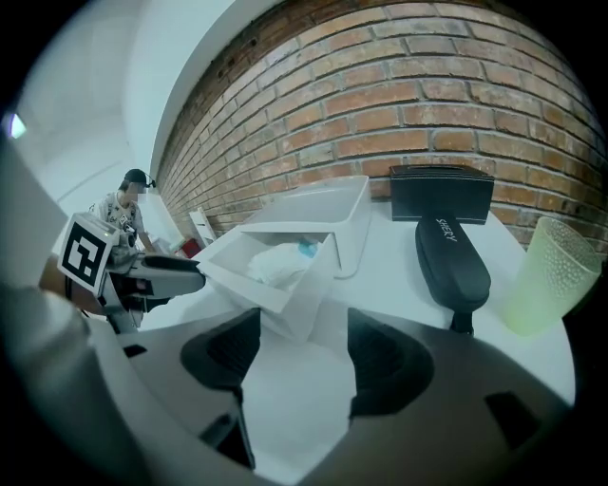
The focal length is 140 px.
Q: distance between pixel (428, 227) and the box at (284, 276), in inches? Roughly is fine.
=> 7 inches
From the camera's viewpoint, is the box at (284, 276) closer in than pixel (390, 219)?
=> Yes
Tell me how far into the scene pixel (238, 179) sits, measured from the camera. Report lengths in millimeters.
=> 587 millimeters
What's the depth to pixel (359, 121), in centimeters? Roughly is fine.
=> 28 centimeters
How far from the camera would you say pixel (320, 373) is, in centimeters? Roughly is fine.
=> 10 centimeters
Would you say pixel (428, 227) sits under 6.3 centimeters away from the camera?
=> No
